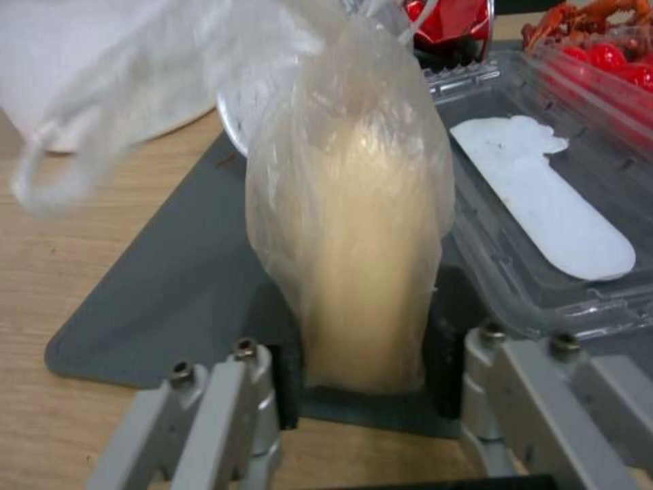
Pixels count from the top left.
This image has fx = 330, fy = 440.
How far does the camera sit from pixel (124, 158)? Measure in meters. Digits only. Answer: 0.26
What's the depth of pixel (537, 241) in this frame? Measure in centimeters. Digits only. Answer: 14
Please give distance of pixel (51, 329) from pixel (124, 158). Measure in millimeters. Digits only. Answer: 140
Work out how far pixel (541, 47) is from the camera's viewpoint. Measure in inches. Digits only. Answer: 10
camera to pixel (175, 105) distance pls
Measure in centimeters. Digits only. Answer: 27
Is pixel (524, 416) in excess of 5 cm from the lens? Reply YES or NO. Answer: YES
